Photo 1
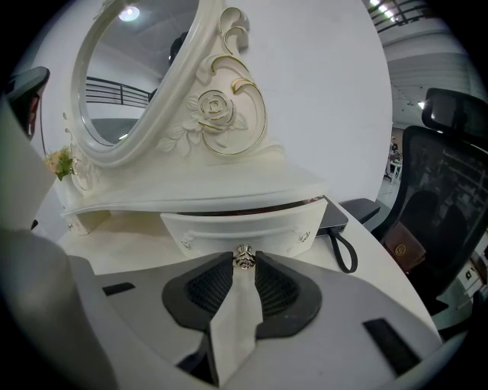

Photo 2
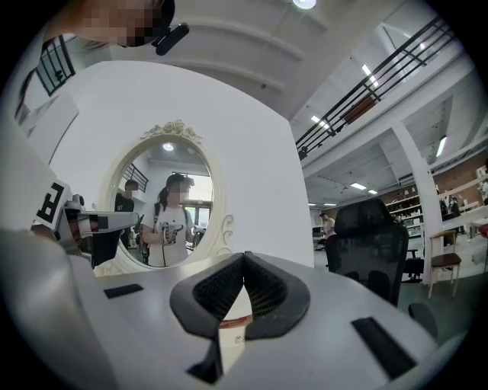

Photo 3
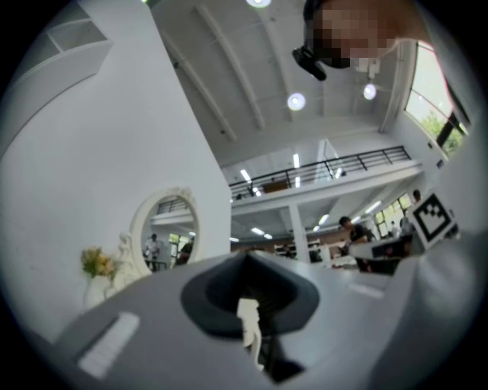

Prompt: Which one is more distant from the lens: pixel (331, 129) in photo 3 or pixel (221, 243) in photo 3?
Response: pixel (331, 129) in photo 3

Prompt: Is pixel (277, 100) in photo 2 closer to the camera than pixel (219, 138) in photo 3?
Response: Yep

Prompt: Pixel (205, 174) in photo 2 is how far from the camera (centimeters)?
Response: 50

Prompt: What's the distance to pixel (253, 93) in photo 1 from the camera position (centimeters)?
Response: 15

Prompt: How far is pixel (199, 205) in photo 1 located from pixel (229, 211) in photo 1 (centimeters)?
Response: 3

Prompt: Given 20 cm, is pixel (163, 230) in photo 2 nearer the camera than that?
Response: Nope

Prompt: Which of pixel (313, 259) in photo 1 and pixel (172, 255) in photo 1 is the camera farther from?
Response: pixel (172, 255) in photo 1

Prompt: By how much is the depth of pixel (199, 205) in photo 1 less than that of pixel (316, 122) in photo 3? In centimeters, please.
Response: 369

